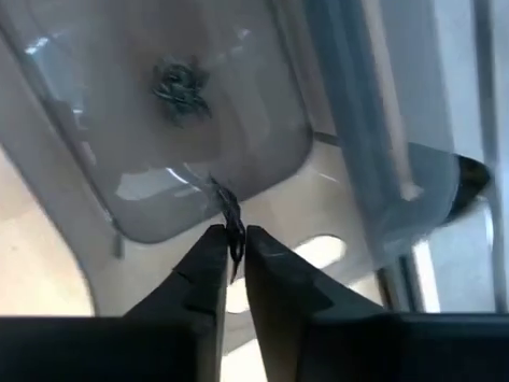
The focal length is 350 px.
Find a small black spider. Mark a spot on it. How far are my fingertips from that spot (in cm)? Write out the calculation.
Where the fingertips would meet: at (242, 245), depth ≈ 10.9 cm
Small black spider: at (181, 79), depth ≈ 17.1 cm
Forward = object depth - fingertip depth = 17.1 - 10.9 = 6.2 cm
Right of the fingertips ≈ -2.4 cm
Down from the fingertips ≈ -7.0 cm
Distance = √(forward² + right² + down²) = √(6.2² + (-2.4)² + (-7.0)²) = 9.7 cm
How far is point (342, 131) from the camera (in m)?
0.194
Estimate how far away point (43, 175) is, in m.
0.169
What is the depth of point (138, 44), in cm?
16.2
